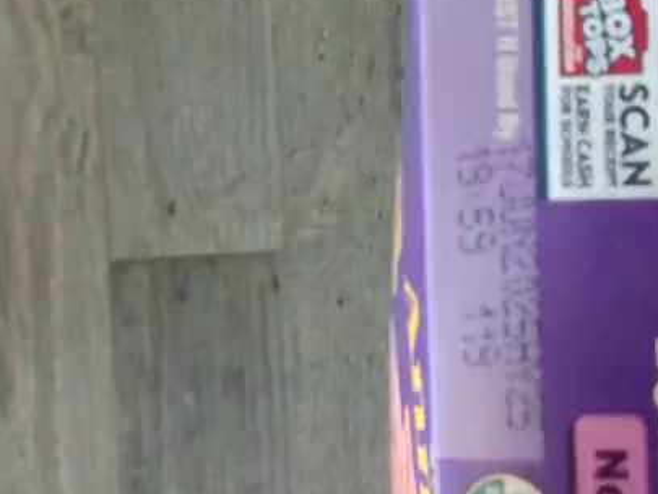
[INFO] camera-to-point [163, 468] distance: 469 mm
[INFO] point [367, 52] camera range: 478 mm
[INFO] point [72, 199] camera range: 475 mm
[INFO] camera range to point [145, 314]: 472 mm
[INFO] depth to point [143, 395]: 471 mm
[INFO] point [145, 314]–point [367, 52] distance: 166 mm
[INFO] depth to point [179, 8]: 479 mm
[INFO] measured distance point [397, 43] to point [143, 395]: 210 mm
